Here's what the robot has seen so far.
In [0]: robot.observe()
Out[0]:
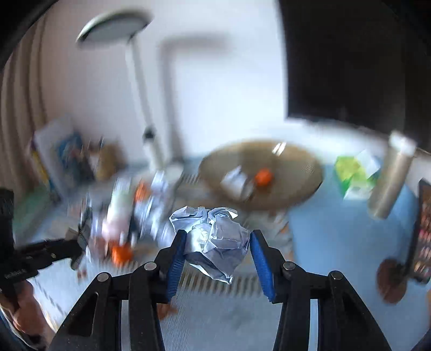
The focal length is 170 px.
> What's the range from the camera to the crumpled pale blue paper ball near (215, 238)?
10.1 cm
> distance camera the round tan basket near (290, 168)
38.3 cm
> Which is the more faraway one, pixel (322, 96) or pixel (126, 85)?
pixel (126, 85)
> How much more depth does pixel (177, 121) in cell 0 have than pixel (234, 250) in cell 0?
35.2 cm
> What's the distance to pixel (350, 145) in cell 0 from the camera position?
40.2 cm
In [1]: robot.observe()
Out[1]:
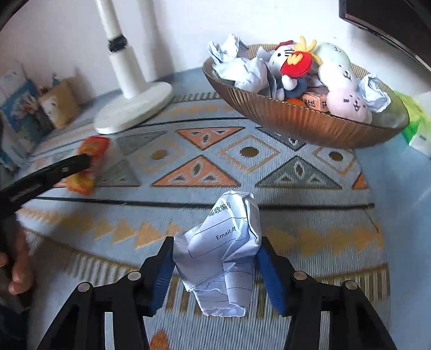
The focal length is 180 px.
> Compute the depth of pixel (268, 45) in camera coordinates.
26.3 cm
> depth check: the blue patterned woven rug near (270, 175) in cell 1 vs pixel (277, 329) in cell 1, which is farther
the blue patterned woven rug near (270, 175) in cell 1
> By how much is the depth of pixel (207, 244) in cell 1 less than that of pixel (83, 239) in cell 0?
4.4 cm
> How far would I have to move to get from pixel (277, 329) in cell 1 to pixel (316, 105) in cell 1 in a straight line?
20.8 cm
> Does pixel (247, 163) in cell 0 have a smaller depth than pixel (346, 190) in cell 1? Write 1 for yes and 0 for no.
0
